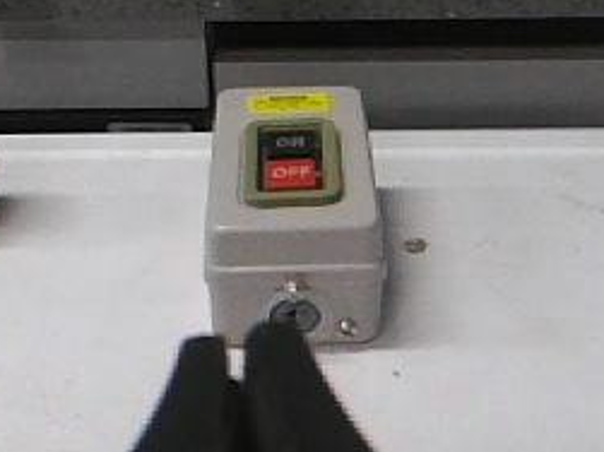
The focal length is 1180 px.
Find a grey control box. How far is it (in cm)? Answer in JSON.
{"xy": [294, 219], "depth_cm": 38.0}
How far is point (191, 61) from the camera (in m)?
0.529
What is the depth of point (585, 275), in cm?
43.0
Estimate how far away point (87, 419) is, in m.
0.373
